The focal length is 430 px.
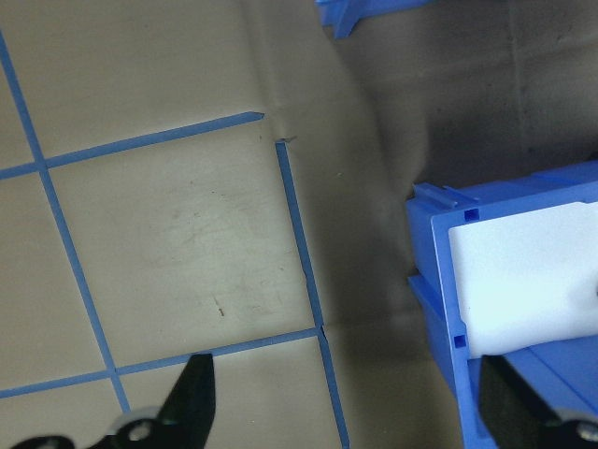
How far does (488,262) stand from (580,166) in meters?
0.126

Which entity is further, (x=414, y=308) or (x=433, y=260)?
(x=414, y=308)

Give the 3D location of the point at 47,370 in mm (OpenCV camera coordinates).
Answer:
(-289, 165, 487)

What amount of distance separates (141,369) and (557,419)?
46.7cm

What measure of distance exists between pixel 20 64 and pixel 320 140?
29.9cm

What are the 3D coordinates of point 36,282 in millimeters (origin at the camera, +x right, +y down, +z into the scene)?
(-286, 62, 464)

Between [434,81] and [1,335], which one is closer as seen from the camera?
[434,81]

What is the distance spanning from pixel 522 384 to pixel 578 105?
0.401 m

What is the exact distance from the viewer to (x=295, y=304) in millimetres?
468

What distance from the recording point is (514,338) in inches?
17.43

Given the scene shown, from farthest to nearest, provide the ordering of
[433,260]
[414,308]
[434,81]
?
[414,308] → [434,81] → [433,260]

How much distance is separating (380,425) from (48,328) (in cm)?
39.0

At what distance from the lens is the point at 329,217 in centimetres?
44.8

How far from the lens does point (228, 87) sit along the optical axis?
42.0cm

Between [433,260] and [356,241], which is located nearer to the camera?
[433,260]

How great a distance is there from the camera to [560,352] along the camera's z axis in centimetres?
42.5

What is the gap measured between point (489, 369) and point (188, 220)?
366 mm

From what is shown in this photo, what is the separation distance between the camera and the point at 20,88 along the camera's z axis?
1.381 feet

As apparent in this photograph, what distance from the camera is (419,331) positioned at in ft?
1.553

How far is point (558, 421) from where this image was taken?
4.08 inches

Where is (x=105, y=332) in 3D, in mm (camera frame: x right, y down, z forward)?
(-218, 119, 477)

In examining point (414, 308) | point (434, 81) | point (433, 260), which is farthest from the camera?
point (414, 308)

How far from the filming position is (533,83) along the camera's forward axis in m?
0.417
